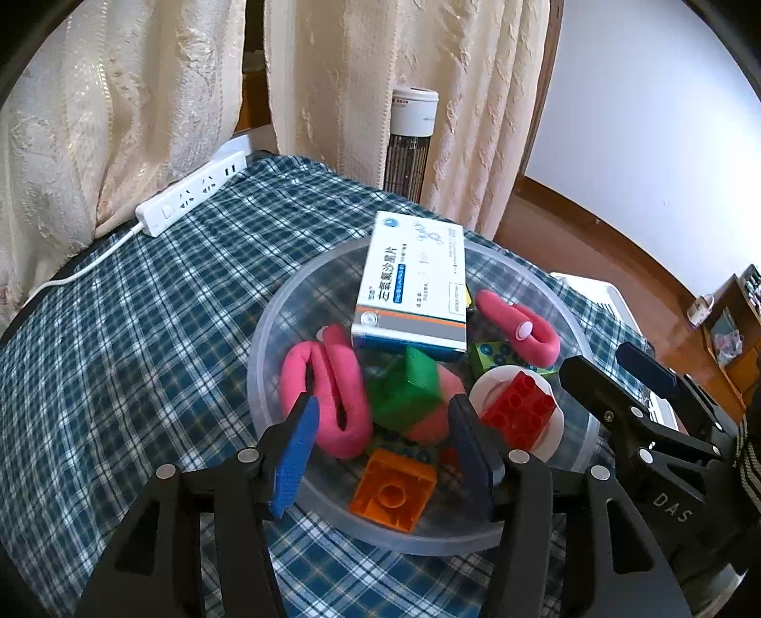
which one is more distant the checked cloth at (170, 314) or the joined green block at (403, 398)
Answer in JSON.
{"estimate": "checked cloth"}
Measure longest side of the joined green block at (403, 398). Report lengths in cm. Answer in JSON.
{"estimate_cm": 4.2}
